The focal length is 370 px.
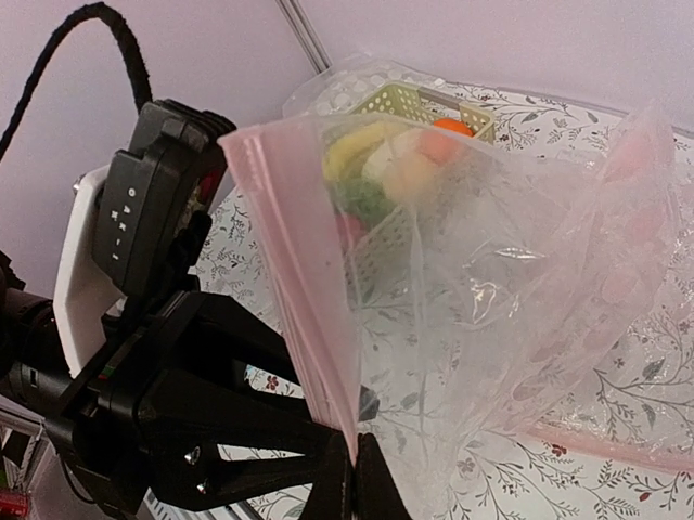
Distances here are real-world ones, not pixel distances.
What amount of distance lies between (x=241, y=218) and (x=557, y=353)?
0.527 m

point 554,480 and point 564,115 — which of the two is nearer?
point 554,480

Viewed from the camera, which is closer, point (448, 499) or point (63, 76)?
point (448, 499)

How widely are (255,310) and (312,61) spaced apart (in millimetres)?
601

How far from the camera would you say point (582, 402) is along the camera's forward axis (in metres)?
0.281

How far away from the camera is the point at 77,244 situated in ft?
0.280

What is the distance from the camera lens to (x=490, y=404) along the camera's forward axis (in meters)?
0.319

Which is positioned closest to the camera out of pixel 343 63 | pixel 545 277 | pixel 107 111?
pixel 545 277

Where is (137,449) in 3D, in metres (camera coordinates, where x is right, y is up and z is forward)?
(-0.071, -0.064, 0.098)

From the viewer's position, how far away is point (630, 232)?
13.30 inches

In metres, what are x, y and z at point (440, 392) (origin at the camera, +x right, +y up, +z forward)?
(0.092, -0.134, 0.344)

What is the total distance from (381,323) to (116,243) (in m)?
0.341

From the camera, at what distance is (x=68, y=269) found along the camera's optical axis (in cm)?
8.8

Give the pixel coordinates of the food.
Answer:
(380, 163)

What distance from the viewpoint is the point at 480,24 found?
1.591 ft

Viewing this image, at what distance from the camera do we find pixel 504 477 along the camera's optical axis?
0.906ft

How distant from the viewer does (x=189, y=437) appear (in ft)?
0.321

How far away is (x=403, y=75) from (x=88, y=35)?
571 millimetres

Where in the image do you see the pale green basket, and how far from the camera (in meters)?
[418,100], 0.509 meters

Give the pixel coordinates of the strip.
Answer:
(341, 394)
